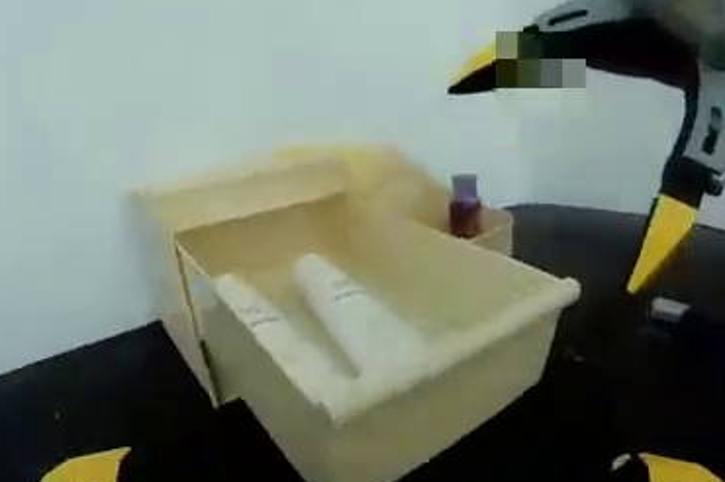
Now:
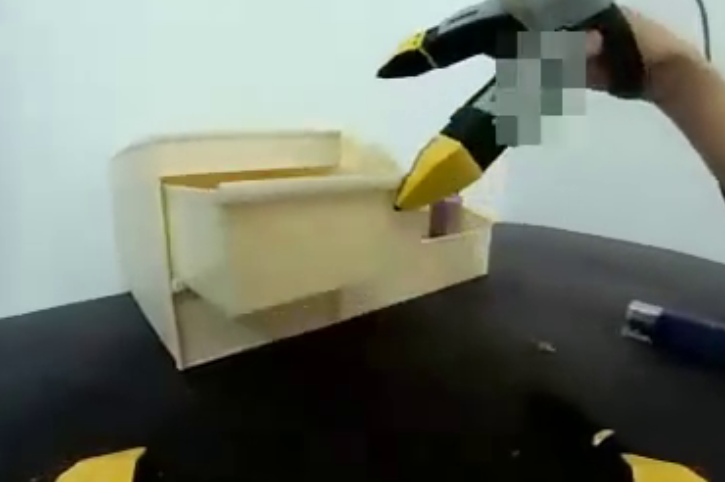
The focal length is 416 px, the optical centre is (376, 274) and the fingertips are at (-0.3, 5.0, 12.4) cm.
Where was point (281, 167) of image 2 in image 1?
[296, 203]
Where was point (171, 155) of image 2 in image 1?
[186, 207]
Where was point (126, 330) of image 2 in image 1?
[156, 361]
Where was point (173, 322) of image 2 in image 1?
[203, 362]
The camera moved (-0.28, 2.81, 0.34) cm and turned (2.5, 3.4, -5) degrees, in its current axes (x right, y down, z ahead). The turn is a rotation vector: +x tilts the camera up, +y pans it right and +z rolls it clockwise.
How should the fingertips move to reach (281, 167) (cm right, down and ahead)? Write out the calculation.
Match in image 1: (296, 203)
Lens distortion: small
Corrected for the turn = (296, 203) rotated by (-2.5, -3.4, 5) degrees = (277, 213)
Disparity in y = 213 - 167 = 46 px
Pixels from centre = 213 - 274 = -61 px
Depth = (focal length * move down - pixels from centre * move ahead) / disparity = (416 * 2.81 - (-61) * 0.34) / 46 = (1168.96 - (-20.74)) / 46 = 1189.7 / 46 = 25.9 cm
Right of the camera ≈ -6.1 cm
Down from the camera ≈ -6.9 cm
Offset = (right, down, depth) - fingertips = (-6.1, -6.9, 25.9) - (-0.3, 5.0, 12.4) = (-5.8, -11.9, 13.5) cm
Is that point where the fingertips would close? no
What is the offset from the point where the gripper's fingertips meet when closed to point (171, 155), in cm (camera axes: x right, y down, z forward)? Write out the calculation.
Match in image 1: (186, 207)
Lens distortion: too large to triangulate
Estimated depth ≈ 21.0 cm
Right of the camera ≈ -11.7 cm
Down from the camera ≈ -6.7 cm
Offset = (right, down, depth) - fingertips = (-11.7, -6.7, 21.0) - (-0.3, 5.0, 12.4) = (-11.4, -11.7, 8.6) cm
Is that point where the fingertips would close? no
